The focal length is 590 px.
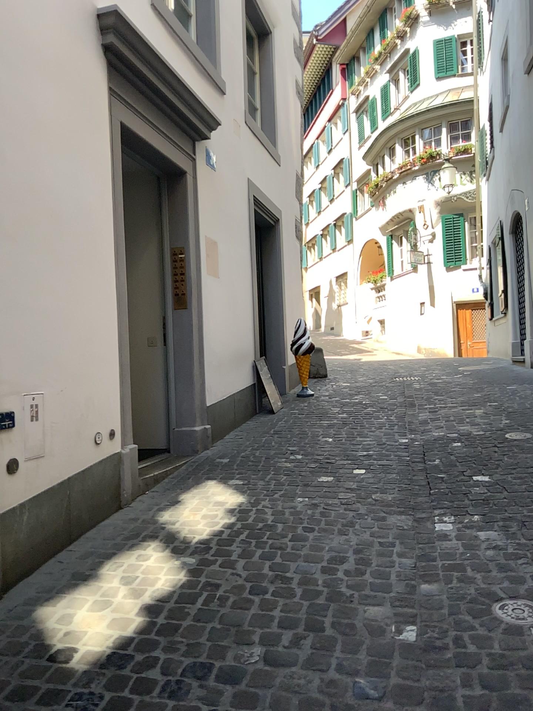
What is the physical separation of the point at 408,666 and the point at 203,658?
682 millimetres

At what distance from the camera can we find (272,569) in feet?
8.56

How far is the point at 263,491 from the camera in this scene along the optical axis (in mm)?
3658

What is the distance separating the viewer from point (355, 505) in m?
3.34

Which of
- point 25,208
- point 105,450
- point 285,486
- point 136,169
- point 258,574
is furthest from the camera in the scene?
point 136,169

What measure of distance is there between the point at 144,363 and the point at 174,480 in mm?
1297

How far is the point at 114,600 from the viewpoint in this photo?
7.86 feet

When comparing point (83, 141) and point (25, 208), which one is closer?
point (25, 208)

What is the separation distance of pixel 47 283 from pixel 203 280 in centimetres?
217

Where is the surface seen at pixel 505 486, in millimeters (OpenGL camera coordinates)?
(1383, -772, -3443)

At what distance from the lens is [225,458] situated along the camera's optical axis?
14.8ft

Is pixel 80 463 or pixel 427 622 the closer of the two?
pixel 427 622

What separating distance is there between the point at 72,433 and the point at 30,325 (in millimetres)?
645

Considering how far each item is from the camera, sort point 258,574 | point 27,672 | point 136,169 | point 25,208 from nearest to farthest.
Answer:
point 27,672 → point 258,574 → point 25,208 → point 136,169

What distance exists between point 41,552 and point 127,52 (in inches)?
117

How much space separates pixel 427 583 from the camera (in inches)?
96.1

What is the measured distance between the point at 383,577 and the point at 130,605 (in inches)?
41.2

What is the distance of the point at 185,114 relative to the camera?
4641 mm

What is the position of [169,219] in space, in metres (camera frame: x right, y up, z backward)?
(-0.82, 1.12, -4.94)

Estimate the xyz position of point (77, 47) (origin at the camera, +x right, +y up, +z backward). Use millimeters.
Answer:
(-1041, 1679, -3244)

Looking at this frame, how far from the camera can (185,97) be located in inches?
180

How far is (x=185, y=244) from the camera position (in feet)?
16.0

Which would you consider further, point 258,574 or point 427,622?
point 258,574
